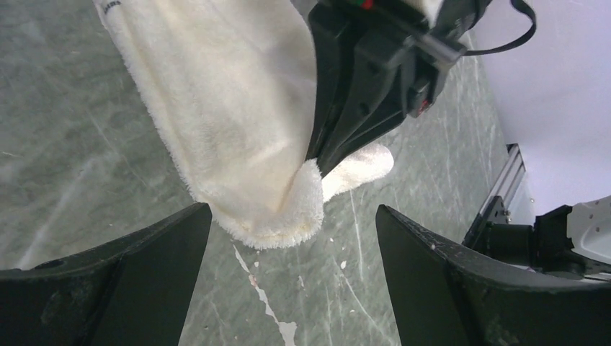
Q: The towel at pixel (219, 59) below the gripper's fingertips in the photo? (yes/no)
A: No
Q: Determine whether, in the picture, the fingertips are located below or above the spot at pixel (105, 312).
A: Above
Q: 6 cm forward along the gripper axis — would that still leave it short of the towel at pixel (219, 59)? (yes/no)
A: Yes
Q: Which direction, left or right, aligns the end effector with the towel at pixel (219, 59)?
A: Left
